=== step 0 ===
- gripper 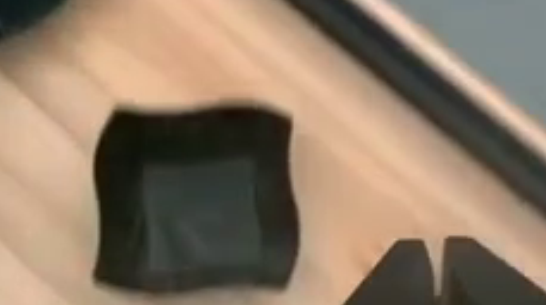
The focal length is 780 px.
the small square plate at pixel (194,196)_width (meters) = 0.091
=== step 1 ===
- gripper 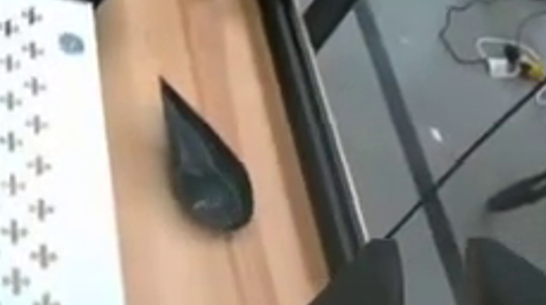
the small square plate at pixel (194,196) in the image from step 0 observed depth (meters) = 0.381
